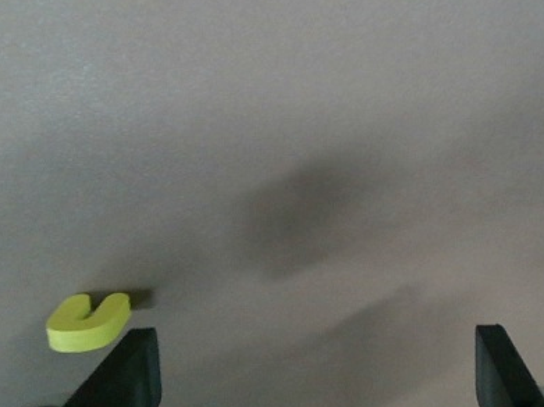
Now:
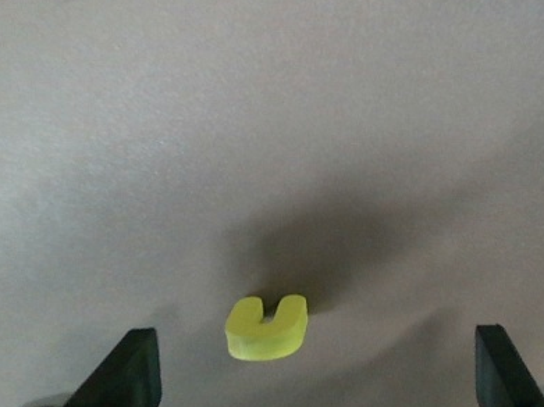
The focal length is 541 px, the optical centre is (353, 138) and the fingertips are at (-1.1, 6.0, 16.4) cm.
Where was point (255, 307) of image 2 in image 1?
[78, 305]
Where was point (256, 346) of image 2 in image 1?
[73, 340]
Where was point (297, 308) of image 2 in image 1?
[117, 305]
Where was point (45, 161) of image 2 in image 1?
out of view
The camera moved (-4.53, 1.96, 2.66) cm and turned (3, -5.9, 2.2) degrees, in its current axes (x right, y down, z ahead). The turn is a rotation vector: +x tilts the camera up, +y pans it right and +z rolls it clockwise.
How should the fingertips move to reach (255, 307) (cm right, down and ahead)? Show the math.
Match in image 1: (78, 305)
Lens distortion: small
Without the rotation = (78, 305) rotated by (-3, 5.9, -2.2) degrees = (148, 337)
Shift in x = 148 - 255 = -107 px
Pixels from centre = 148 - 353 = -205 px
Depth = (focal length * move right - pixels from centre * move ahead) / shift = (541 * (-4.53) - (-205) * 2.66) / (-107) = (-2450.73 - (-545.3)) / (-107) = -1905.43 / (-107) = 17.8 cm
Right of the camera = (x - centre x) * depth / focal length = (255 - 353) * 17.8 / 541 = -3.2 cm
Down from the camera = (y - centre y) * depth / focal length = (307 - 138) * 17.8 / 541 = 5.6 cm
From the fingertips = (right, down, depth) - fingertips = (-3.2, 5.6, 17.8) - (-1.1, 6.0, 16.4) = (-2.1, -0.4, 1.4) cm
Between the fingers? maybe
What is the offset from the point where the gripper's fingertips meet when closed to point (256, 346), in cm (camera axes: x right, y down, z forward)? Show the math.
Match in image 1: (73, 340)
Lens distortion: small
Without the rotation = (73, 340) rotated by (-3, 5.9, -2.2) degrees = (143, 372)
Shift in x = 143 - 256 = -113 px
Pixels from centre = 143 - 353 = -210 px
Depth = (focal length * move right - pixels from centre * move ahead) / shift = (541 * (-4.53) - (-210) * 2.66) / (-113) = (-2450.73 - (-558.6)) / (-113) = -1892.13 / (-113) = 16.7 cm
Right of the camera = (x - centre x) * depth / focal length = (256 - 353) * 16.7 / 541 = -3.0 cm
Down from the camera = (y - centre y) * depth / focal length = (346 - 138) * 16.7 / 541 = 6.4 cm
From the fingertips = (right, down, depth) - fingertips = (-3.0, 6.4, 16.7) - (-1.1, 6.0, 16.4) = (-1.9, 0.4, 0.3) cm
Between the fingers? yes
